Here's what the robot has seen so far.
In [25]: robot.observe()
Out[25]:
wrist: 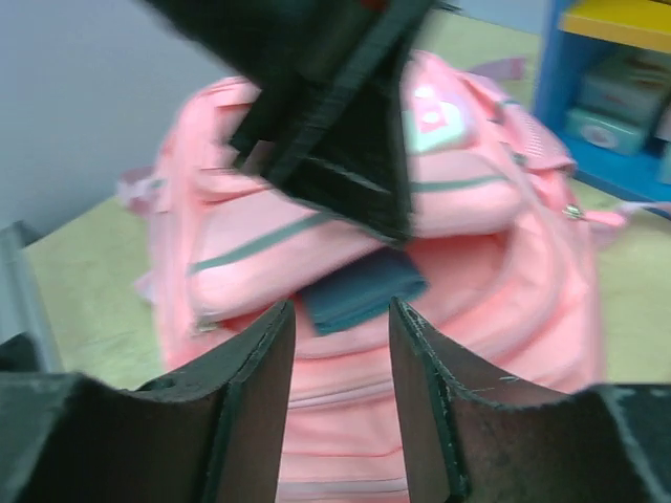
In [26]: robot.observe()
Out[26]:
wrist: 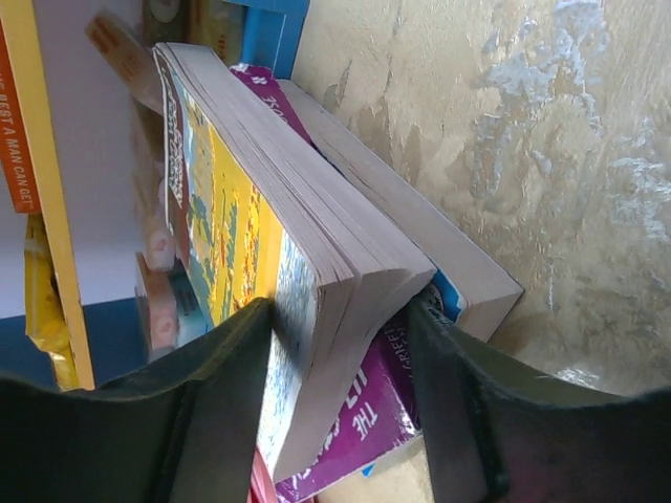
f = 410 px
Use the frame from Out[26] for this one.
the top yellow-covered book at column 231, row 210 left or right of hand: Left
